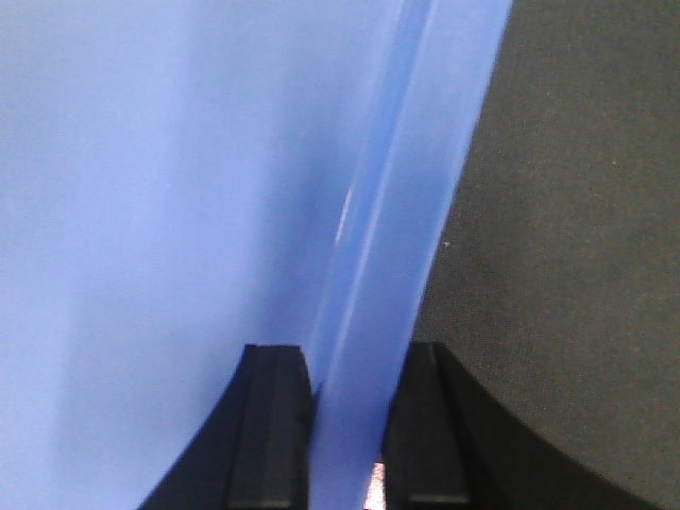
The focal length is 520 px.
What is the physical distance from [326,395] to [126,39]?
111 mm

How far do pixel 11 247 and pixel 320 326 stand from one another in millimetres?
90

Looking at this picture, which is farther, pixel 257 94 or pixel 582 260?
pixel 582 260

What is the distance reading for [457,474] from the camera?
0.244ft

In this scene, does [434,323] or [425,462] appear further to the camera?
[434,323]

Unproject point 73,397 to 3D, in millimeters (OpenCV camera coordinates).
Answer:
(-77, 47, 154)

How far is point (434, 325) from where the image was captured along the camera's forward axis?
31.7 cm

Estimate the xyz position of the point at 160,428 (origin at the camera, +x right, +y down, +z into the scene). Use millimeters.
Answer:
(-53, 57, 157)

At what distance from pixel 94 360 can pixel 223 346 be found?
37 mm

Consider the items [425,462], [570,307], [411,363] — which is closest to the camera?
[425,462]

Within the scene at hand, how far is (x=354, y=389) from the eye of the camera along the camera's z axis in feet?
0.320

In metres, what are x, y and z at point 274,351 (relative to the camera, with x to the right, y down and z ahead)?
(-0.013, 0.022, 0.102)

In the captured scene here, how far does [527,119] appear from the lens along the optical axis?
0.329 metres

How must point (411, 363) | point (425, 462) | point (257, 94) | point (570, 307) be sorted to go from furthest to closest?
point (570, 307) → point (257, 94) → point (411, 363) → point (425, 462)

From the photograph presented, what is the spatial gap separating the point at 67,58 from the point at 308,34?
0.066m

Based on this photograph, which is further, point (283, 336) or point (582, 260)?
point (582, 260)

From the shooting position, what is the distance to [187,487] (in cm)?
6.8

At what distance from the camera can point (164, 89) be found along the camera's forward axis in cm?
14.6

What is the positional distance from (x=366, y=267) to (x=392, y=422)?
30 mm

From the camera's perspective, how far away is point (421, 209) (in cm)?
10.3

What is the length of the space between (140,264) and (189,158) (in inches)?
1.31

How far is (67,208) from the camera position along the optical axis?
148 millimetres

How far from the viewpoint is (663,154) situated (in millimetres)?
292
